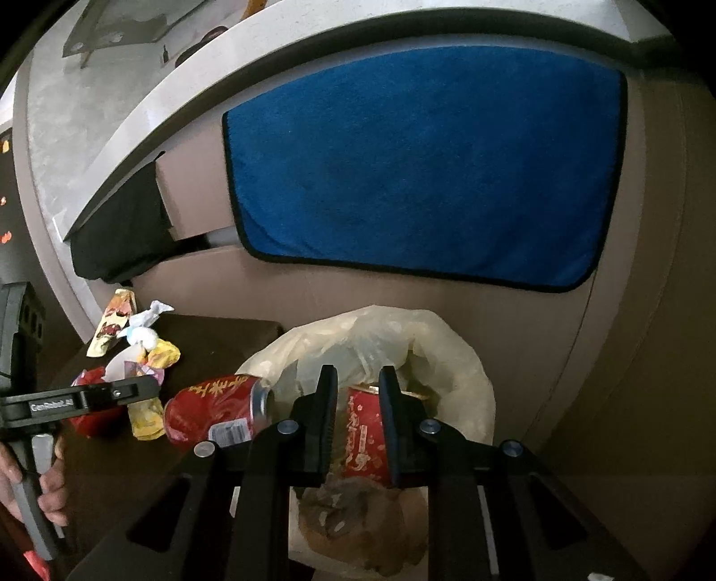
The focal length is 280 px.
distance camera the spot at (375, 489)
0.141 m
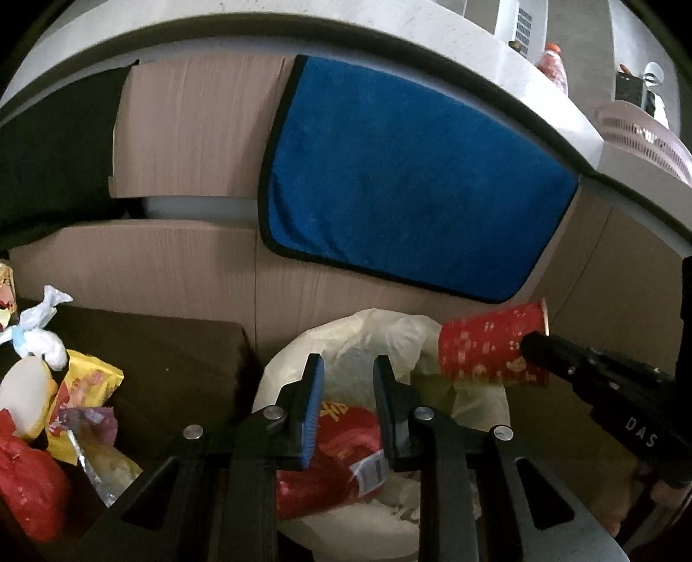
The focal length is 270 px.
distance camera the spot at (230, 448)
0.063 m
